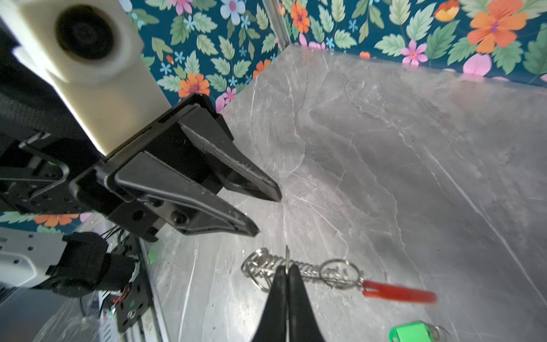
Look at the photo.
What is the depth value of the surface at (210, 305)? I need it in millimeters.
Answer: 333 mm
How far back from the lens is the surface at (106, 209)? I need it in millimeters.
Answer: 115 mm
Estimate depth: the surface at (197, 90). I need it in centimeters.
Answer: 64.6 cm
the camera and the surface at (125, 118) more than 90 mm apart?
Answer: Yes
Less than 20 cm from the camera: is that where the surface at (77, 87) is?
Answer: Yes
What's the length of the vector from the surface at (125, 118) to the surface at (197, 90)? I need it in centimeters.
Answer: 60.0 cm
